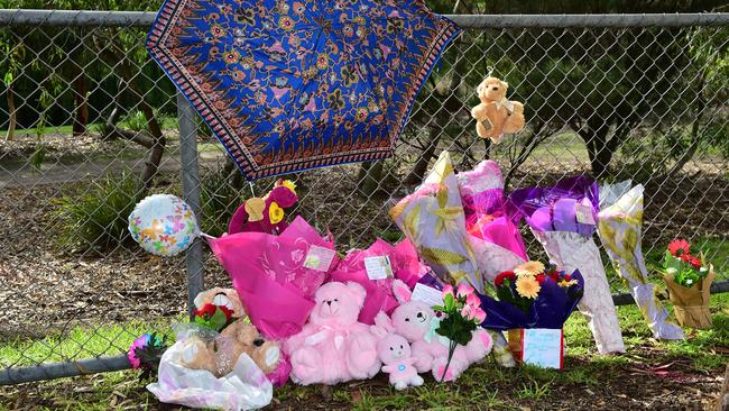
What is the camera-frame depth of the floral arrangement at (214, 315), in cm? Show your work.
Edges: (194, 309), (231, 322)
Actual span parallel to the image plane ≈ 14.4 cm
Apparent span = sqrt((231 - 194)^2 + (322 - 309)^2) = 39 px
Focal length ≈ 870 px
Depth = focal length * actual span / apparent span = 870 * 14.4 / 39 = 321.2 cm
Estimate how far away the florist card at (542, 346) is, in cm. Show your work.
Edges: (521, 349), (564, 349)
Actual span parallel to the image plane ≈ 16.2 cm
Apparent span = 564 - 521 = 43 px
Depth = focal length * actual span / apparent span = 870 * 16.2 / 43 = 327.8 cm
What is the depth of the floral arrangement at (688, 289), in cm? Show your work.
Edges: (689, 243), (683, 326)
Actual span parallel to the image plane ≈ 37.1 cm
Apparent span = sqrt((689 - 683)^2 + (326 - 243)^2) = 83 px
Depth = focal length * actual span / apparent span = 870 * 37.1 / 83 = 388.9 cm
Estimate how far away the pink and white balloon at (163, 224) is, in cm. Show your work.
Edges: (127, 225), (198, 226)
Actual span parallel to the image plane ≈ 25.2 cm
Apparent span = sqrt((198 - 127)^2 + (226 - 225)^2) = 71 px
Depth = focal length * actual span / apparent span = 870 * 25.2 / 71 = 308.8 cm
